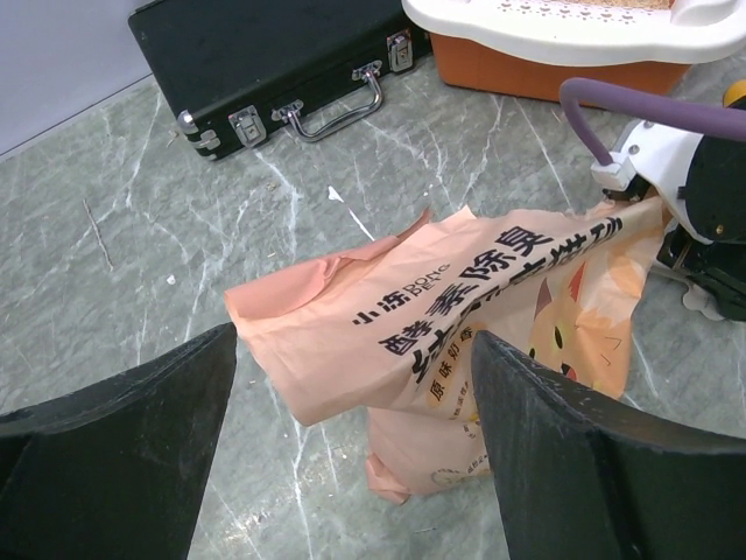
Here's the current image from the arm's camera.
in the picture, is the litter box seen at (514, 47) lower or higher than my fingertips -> higher
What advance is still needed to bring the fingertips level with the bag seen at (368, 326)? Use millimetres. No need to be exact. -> 43
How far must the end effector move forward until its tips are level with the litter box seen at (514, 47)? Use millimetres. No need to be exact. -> 309
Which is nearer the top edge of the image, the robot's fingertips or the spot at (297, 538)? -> the robot's fingertips
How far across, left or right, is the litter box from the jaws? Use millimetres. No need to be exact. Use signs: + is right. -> 120
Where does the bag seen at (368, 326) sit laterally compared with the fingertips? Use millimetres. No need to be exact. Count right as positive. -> 4
